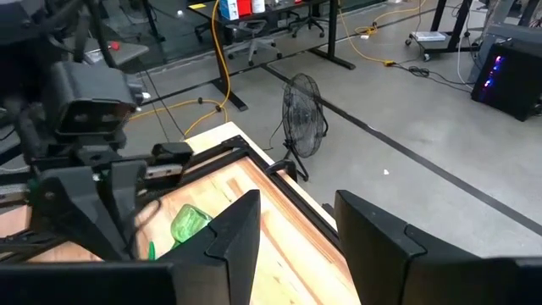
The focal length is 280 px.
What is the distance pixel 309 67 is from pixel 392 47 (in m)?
1.192

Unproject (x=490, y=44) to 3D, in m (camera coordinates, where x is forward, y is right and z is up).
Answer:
(2.474, 1.953, 0.990)

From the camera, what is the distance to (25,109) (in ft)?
0.712

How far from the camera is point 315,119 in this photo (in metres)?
1.959

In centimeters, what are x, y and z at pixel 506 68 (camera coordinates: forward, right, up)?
(219.5, 186.3, 68.6)

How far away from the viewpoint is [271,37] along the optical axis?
3951 mm

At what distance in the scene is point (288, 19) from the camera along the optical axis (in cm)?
427.1

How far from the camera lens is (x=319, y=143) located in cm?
203.8

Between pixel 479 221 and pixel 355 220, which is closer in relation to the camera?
pixel 355 220

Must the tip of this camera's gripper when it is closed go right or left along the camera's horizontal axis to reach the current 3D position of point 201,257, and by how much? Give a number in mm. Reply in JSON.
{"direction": "left", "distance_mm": 26}

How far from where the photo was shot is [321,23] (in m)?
4.302

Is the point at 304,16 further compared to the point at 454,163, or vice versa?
the point at 304,16

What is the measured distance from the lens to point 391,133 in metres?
2.207

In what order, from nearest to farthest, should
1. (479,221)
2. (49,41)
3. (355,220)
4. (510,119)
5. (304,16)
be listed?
(355,220)
(49,41)
(479,221)
(510,119)
(304,16)

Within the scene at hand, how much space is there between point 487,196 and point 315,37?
3.128m

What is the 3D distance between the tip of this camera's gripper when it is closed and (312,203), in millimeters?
522

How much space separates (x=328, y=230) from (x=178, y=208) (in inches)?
13.76

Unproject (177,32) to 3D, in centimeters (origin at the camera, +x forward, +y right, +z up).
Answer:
(420.2, -152.2, 185.6)

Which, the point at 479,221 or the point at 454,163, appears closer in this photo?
the point at 479,221

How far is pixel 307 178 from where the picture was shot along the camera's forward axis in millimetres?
1883

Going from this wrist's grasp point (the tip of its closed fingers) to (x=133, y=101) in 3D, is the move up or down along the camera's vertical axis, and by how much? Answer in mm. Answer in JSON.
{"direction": "up", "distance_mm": 57}

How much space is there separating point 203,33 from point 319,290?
15.030ft

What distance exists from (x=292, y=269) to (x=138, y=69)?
371.2 cm

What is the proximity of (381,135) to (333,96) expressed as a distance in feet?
2.371

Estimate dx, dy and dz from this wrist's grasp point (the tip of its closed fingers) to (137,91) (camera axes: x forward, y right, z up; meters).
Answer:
(0.103, -0.118, 0.067)

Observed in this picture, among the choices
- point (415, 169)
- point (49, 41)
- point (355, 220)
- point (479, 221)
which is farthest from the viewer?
point (415, 169)

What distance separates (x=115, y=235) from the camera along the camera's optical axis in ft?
0.607
